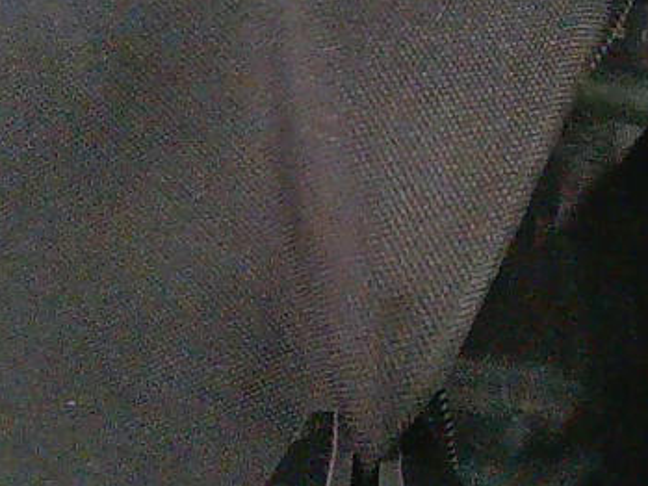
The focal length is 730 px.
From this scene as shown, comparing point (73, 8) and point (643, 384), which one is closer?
point (643, 384)

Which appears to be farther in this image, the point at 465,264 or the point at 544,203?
the point at 544,203

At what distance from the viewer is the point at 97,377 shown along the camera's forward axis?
0.459 ft

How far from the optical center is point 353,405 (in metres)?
0.091

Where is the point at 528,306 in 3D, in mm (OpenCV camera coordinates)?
(35, 11, 125)

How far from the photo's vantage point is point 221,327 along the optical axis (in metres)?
0.133

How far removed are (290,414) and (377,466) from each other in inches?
1.60

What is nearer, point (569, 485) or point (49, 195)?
point (569, 485)

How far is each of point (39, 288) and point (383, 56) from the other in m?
0.084

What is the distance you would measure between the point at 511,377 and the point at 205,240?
0.061 metres

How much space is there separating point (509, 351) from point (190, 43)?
3.48 inches

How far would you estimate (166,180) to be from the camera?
146mm

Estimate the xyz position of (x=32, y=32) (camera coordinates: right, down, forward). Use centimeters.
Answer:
(-6.7, -4.8, 16.7)

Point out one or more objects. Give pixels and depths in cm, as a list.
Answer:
- zip pocket (593, 358): 12.0 cm

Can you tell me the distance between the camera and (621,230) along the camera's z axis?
0.125 metres

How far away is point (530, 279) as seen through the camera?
12.7 centimetres

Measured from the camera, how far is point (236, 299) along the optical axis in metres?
0.133

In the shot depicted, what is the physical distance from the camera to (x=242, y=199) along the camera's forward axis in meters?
0.136
